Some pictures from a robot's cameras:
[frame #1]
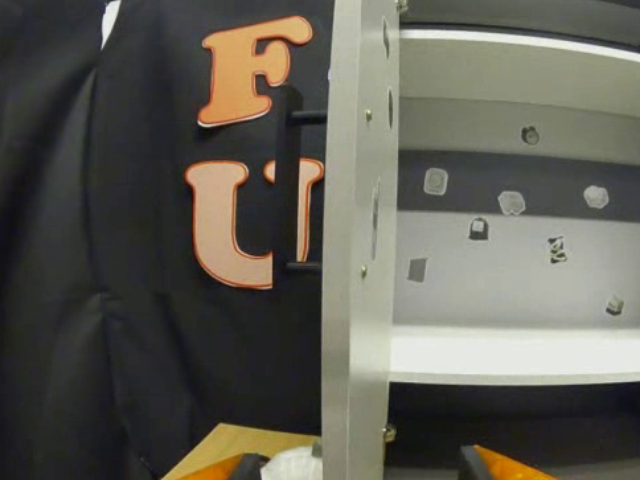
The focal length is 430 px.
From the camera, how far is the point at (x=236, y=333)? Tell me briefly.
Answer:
About 95.8 centimeters.
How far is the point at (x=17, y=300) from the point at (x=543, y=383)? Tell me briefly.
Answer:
My estimate is 100.4 centimeters.
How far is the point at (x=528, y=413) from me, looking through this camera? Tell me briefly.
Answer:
That's 64.4 centimeters.
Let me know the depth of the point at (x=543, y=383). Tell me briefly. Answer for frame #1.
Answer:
Somewhere near 40.8 centimeters.
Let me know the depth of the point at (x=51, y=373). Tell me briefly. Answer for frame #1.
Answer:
Its depth is about 79.4 centimeters.
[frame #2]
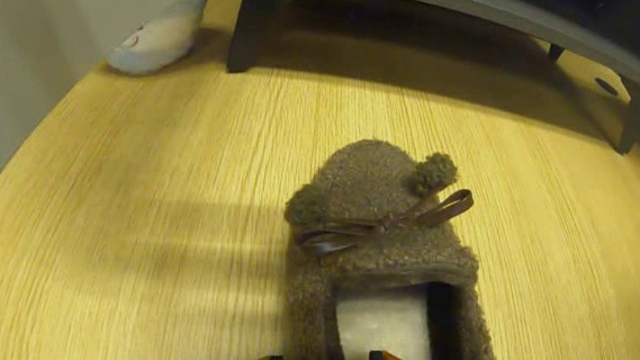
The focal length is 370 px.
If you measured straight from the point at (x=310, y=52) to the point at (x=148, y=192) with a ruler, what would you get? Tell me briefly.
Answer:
That's roughly 24.3 centimeters.
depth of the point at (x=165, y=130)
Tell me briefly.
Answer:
Somewhere near 26.5 centimeters.
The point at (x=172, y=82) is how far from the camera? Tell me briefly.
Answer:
Looks like 30.7 centimeters.
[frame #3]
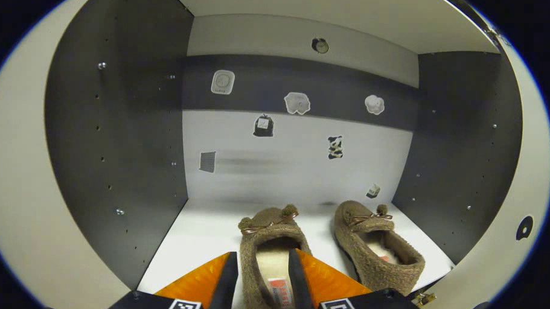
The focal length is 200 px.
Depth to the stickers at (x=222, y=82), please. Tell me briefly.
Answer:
31.8 centimeters, roughly.
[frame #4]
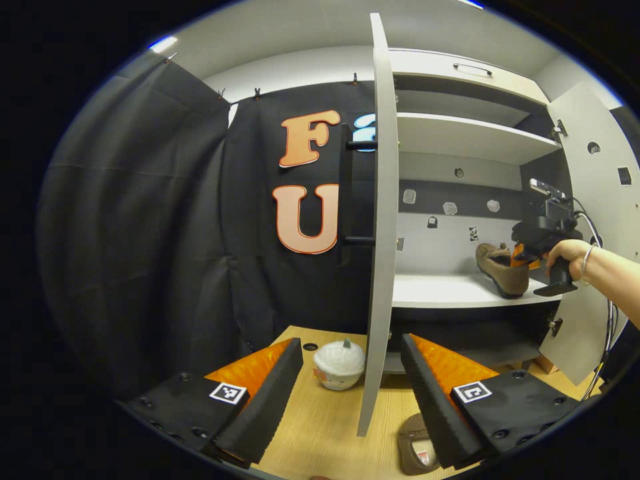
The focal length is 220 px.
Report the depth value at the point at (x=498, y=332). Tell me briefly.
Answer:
43.2 centimeters from the camera.
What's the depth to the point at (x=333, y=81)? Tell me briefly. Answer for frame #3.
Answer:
It's about 33.4 centimeters away.
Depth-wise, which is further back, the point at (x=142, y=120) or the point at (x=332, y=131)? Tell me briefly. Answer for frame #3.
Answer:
The point at (x=332, y=131), it's more distant.
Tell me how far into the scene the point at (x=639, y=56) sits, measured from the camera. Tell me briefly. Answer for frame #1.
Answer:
40.5 centimeters or so.
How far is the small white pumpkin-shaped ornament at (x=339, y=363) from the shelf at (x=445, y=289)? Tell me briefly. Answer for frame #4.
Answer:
About 33.1 centimeters, straight-line.
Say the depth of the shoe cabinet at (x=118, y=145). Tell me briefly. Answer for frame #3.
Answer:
Depth: 14.8 centimeters.
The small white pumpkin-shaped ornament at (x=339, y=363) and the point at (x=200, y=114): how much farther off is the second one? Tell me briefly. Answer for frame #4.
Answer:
Around 34.9 centimeters deeper.
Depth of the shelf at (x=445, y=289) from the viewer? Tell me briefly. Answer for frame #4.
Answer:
42.6 centimeters, roughly.
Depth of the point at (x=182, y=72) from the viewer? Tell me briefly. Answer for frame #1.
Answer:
I'd estimate 97.5 centimeters.
